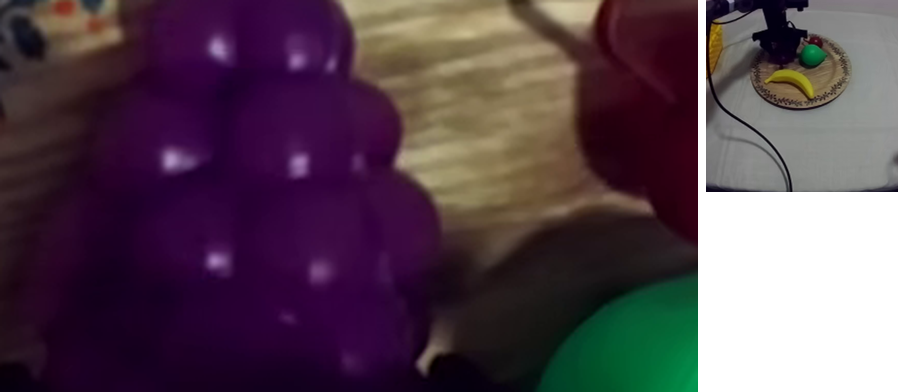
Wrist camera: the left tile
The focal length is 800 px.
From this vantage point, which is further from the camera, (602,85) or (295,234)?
(602,85)

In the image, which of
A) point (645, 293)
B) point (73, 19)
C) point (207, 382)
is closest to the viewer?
point (207, 382)

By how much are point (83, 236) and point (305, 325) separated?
36 millimetres

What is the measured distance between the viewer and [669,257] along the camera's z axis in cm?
17.9

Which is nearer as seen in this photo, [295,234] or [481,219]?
[295,234]

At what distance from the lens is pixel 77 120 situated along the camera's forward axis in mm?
139

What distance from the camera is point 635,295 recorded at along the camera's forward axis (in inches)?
6.16

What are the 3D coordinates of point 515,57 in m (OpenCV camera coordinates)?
(0.034, -0.028, 0.157)

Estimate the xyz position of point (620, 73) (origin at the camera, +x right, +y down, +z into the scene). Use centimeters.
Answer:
(5.9, -2.6, 16.3)

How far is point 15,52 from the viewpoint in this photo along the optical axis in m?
0.13

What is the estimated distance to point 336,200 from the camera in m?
0.11

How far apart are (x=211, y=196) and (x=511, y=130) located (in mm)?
77

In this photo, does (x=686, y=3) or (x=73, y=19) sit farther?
(x=686, y=3)

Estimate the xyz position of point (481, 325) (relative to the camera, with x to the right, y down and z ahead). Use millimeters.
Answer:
(30, 28, 175)

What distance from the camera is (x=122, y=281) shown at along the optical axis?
10.8 cm

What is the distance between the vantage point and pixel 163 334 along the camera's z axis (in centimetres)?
10.4

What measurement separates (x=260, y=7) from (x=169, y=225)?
1.38 inches

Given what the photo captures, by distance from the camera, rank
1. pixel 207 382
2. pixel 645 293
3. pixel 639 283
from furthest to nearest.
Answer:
1. pixel 639 283
2. pixel 645 293
3. pixel 207 382

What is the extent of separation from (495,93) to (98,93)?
0.254ft

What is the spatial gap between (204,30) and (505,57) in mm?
68

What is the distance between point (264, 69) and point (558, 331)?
10.3 centimetres

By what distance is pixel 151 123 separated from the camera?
109 mm

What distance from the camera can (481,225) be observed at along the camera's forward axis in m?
0.17
